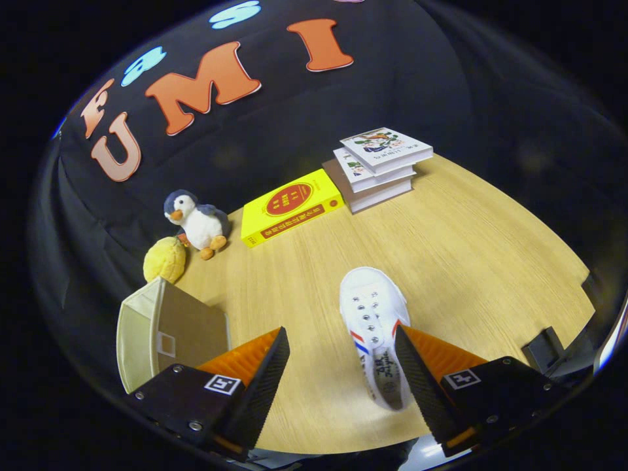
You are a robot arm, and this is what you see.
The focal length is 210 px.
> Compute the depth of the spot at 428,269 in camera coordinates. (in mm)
296
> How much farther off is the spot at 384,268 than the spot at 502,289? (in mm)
131
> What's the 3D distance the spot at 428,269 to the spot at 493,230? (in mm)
155
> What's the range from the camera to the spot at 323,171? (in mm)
617
